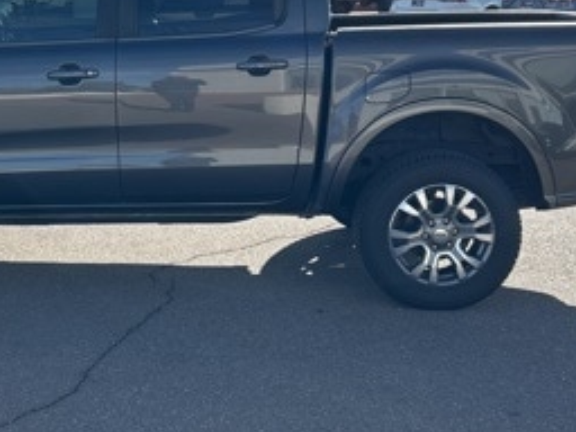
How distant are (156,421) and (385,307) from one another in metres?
1.88

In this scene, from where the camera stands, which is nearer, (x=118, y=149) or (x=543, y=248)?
(x=118, y=149)

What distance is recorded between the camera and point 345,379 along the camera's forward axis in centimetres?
482

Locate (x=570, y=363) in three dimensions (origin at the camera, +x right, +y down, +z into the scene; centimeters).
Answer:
(128, 67, 513)

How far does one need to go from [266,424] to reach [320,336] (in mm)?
1046

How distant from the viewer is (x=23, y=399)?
4444mm

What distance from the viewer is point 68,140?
5460mm

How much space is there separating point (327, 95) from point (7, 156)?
5.59 feet

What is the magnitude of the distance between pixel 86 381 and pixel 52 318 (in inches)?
33.4

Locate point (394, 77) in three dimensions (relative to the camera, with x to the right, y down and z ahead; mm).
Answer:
(546, -716, 5531)

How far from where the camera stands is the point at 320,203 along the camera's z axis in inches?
226

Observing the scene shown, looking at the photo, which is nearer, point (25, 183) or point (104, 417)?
point (104, 417)

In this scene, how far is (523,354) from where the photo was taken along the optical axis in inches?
206

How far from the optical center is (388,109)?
554 centimetres

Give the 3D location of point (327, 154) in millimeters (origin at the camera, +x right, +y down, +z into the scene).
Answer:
(201, -325, 5588)

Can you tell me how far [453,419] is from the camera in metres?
4.47

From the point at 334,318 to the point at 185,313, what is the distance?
768 millimetres

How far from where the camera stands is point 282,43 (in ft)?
18.1

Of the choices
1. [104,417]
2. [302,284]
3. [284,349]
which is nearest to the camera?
[104,417]

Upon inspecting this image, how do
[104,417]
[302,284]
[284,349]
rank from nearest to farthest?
1. [104,417]
2. [284,349]
3. [302,284]

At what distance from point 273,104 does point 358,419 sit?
1809 millimetres

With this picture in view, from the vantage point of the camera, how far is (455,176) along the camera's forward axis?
5619 mm

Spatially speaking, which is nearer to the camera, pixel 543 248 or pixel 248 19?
pixel 248 19
